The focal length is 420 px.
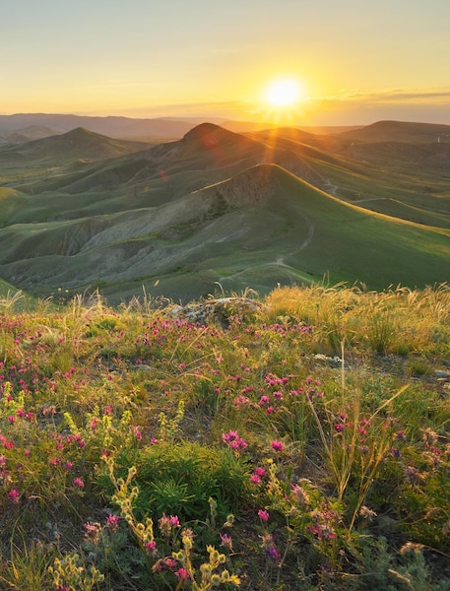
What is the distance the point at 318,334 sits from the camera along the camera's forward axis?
20.8ft

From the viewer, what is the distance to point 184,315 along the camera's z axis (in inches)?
346

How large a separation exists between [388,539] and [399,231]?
1998 inches

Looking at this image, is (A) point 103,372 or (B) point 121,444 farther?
(A) point 103,372

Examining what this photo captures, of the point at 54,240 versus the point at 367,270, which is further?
the point at 54,240

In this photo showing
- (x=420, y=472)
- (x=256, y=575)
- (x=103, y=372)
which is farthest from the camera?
(x=103, y=372)

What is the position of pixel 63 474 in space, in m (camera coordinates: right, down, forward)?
(-1.24, 1.38, 3.27)

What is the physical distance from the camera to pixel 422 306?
33.6ft

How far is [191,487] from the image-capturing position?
3.04 metres

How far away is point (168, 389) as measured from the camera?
4.91 meters

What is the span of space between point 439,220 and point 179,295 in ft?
197

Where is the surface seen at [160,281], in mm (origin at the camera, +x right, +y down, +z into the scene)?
(-5906, -1319, 39257)

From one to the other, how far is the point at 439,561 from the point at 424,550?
96 millimetres

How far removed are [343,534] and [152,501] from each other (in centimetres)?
127

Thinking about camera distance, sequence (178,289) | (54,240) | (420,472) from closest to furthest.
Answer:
(420,472) < (178,289) < (54,240)

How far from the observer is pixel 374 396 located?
4.12 metres

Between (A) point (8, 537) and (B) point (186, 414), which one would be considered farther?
(B) point (186, 414)

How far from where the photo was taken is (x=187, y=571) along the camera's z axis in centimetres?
229

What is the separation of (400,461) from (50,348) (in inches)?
185

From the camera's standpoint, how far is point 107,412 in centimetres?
398

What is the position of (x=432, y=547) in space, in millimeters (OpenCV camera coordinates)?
(1308, 1584, 2657)

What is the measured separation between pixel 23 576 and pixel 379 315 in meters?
6.13

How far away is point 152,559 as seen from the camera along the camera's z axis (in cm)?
264
